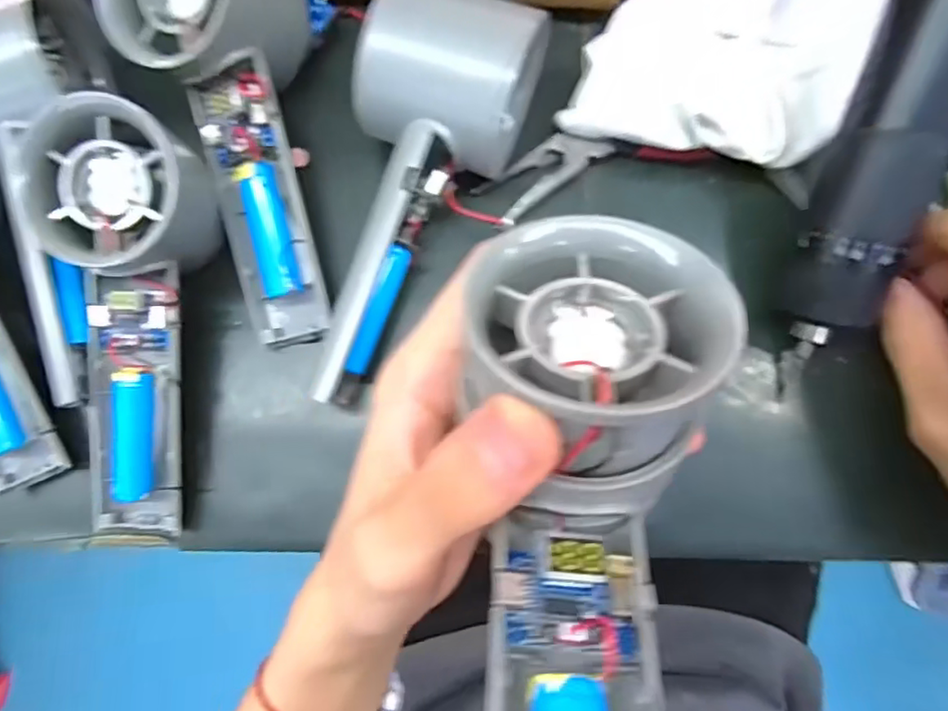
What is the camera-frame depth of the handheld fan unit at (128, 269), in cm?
23.6
